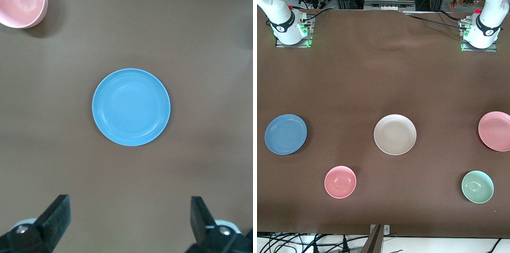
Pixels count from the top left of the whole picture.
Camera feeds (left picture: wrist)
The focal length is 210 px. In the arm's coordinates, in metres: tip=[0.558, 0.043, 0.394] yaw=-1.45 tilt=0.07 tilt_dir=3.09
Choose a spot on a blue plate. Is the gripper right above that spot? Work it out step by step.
Blue plate: at (131, 106)
Where the gripper would land: (142, 121)
Offset right in the image ≈ -0.028 m
Offset up in the image ≈ 0.040 m
Image right, in the arm's axes = (cos(yaw), sin(yaw)) = (cos(-1.45), sin(-1.45)) = (0.121, -0.993)
Image up, in the arm's axes = (-sin(yaw), cos(yaw)) = (0.993, 0.121)
Move = offset right * image right + offset up * image up = -0.028 * (0.121, -0.993) + 0.040 * (0.993, 0.121) = (0.036, 0.033) m
New position = tip + move = (0.558, 0.043) + (0.036, 0.033) = (0.594, 0.076) m
Distance to move = sqrt(0.036^2 + 0.033^2) = 0.049 m
Lined up (within 0.02 m)? 0.049 >= 0.02, so no
